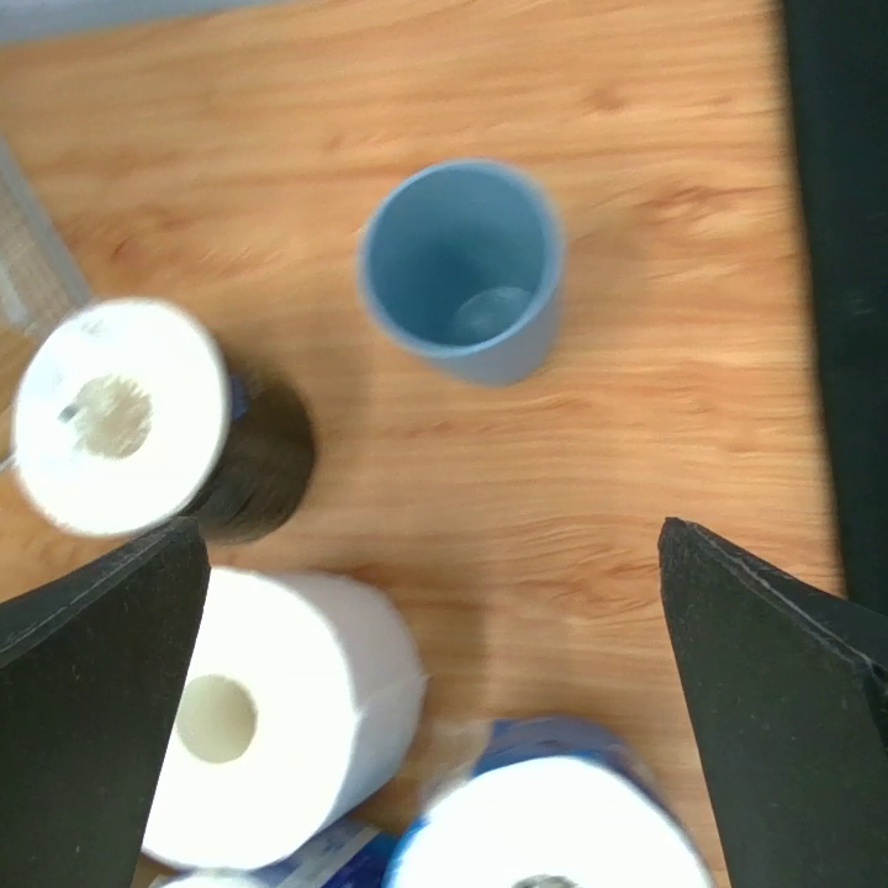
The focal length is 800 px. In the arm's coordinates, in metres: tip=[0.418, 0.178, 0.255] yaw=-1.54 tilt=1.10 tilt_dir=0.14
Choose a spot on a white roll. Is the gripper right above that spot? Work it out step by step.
White roll: at (285, 741)
Spot straight below the gripper: (550, 579)
Error right in the picture ~ -0.089 m
Error up in the picture ~ -0.060 m
Picture right, in the arm's axes = (cos(yaw), sin(yaw)) = (cos(-1.54), sin(-1.54)) = (0.031, -1.000)
Picture up, in the arm's axes = (-sin(yaw), cos(yaw)) = (1.000, 0.031)
Move = error right * picture right + error up * picture up = -0.089 * (0.031, -1.000) + (-0.060) * (1.000, 0.031) = (-0.063, 0.087) m
New position = tip + move = (0.418, 0.178) + (-0.063, 0.087) = (0.355, 0.265) m
Length of the move = sqrt((-0.063)**2 + 0.087**2) = 0.107 m
Lined up (within 0.02 m)? 0.107 >= 0.02, so no
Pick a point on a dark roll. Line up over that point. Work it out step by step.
Dark roll: at (128, 416)
Spot straight below the gripper: (550, 579)
Error right in the picture ~ -0.157 m
Error up in the picture ~ 0.063 m
Picture right, in the arm's axes = (cos(yaw), sin(yaw)) = (cos(-1.54), sin(-1.54)) = (0.031, -1.000)
Picture up, in the arm's axes = (-sin(yaw), cos(yaw)) = (1.000, 0.031)
Move = error right * picture right + error up * picture up = -0.157 * (0.031, -1.000) + 0.063 * (1.000, 0.031) = (0.058, 0.159) m
New position = tip + move = (0.418, 0.178) + (0.058, 0.159) = (0.476, 0.337) m
Length of the move = sqrt(0.058**2 + 0.159**2) = 0.169 m
Lined up to begin with (within 0.02 m)? 0.169 >= 0.02, so no
